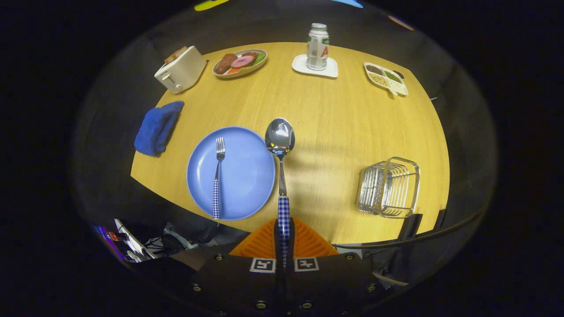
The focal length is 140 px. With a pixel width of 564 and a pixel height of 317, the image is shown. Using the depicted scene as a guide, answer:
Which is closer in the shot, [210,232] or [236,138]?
[236,138]

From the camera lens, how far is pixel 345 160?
286 mm

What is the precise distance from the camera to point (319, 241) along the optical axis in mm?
91

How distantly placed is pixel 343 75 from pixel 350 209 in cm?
43.0

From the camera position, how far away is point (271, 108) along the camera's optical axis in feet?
1.088

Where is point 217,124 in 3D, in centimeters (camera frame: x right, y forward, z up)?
(-17.8, 33.7, 12.1)

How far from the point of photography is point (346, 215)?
26.4cm

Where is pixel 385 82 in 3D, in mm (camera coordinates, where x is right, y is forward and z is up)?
(319, 301, 302)

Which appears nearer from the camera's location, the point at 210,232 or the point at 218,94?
the point at 218,94

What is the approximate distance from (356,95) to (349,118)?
3.77 inches

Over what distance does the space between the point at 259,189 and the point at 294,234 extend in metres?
0.184

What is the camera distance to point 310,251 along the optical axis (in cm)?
7.9

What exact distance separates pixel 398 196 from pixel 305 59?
53.9cm

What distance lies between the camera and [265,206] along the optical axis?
0.288 metres

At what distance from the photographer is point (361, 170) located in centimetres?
27.6

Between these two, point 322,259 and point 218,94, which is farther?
point 218,94

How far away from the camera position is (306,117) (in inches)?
12.41
